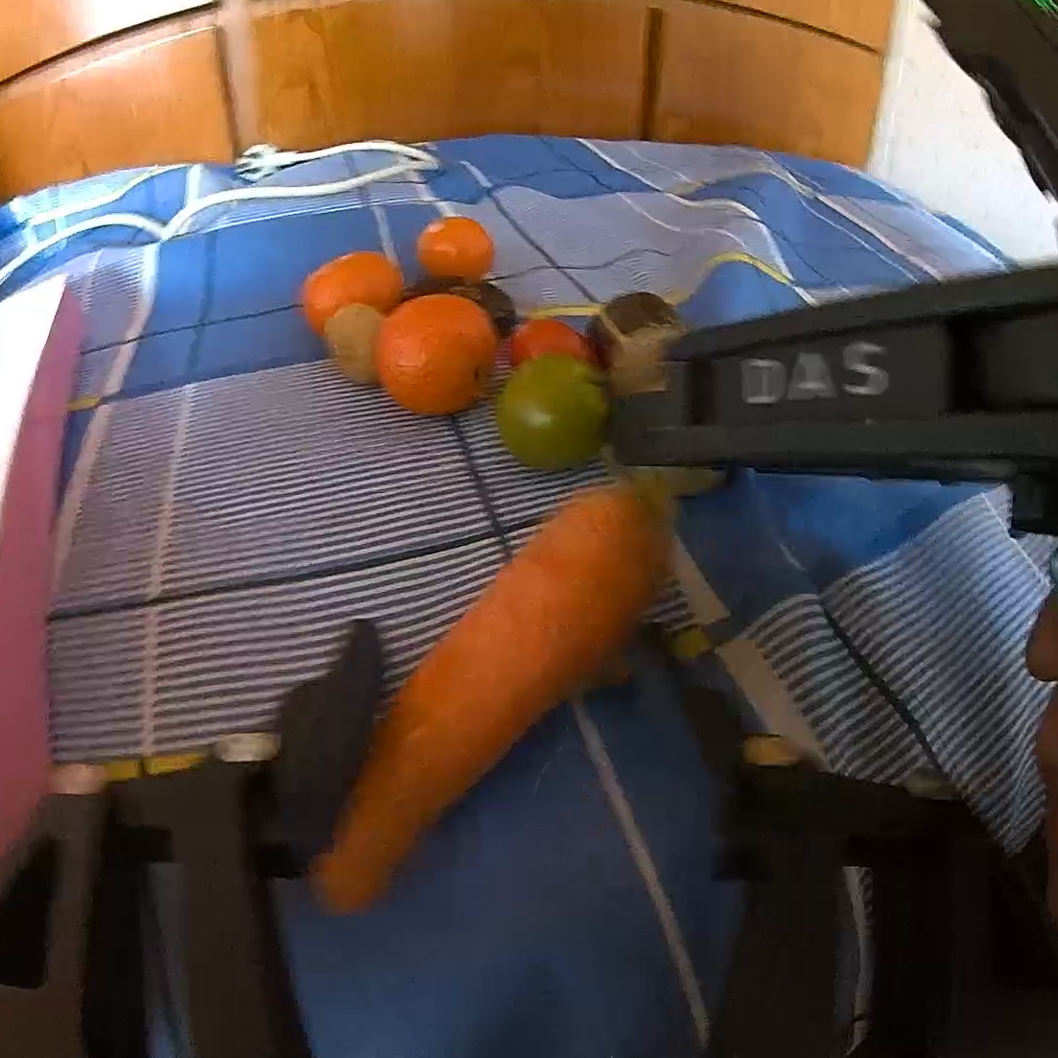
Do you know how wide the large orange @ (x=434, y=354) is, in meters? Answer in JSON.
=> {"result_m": 0.04}
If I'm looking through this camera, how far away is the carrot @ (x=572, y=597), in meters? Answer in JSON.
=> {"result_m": 0.11}
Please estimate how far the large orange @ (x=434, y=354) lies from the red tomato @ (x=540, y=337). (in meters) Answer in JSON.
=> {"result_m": 0.04}
